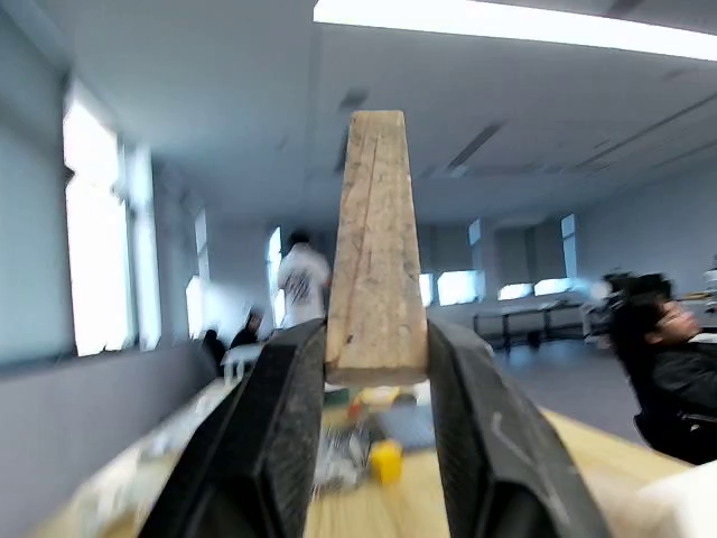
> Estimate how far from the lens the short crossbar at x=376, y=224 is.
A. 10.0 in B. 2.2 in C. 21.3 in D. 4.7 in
D
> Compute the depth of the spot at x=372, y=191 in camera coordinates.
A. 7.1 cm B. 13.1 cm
B
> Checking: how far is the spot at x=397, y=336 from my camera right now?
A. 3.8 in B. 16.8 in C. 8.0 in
A
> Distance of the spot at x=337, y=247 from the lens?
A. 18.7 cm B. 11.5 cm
B
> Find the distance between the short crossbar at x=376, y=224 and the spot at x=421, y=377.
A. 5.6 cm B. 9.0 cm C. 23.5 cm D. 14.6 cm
A
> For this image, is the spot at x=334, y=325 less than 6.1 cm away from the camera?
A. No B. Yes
A
